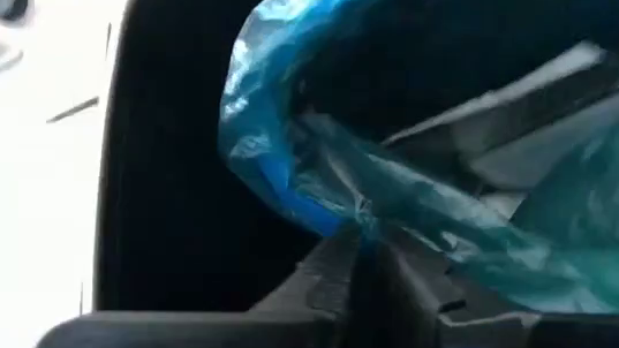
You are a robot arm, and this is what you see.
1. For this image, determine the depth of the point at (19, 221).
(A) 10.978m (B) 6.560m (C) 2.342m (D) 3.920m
(C) 2.342m
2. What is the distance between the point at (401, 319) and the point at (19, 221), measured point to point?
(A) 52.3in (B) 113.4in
(B) 113.4in
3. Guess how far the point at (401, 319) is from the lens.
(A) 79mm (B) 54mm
(A) 79mm
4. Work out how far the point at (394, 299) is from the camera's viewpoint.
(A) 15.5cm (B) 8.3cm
(B) 8.3cm
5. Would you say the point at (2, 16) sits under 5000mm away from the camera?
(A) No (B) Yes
(B) Yes
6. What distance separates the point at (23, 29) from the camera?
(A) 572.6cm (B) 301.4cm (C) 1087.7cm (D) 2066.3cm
(B) 301.4cm
